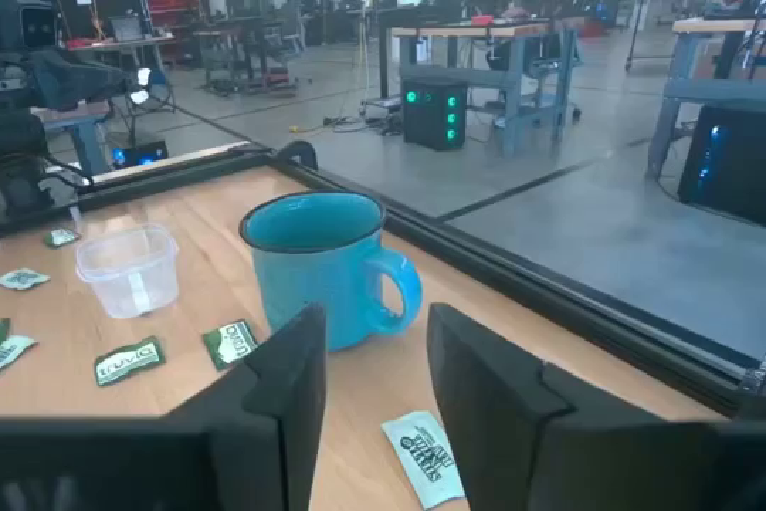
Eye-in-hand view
If the end effector travels 9 centimetres straight along where it's pointed, does it stop short of the teal mug?
Yep.

how much to nudge the hand left or right for the teal mug
2.5 centimetres to the left.

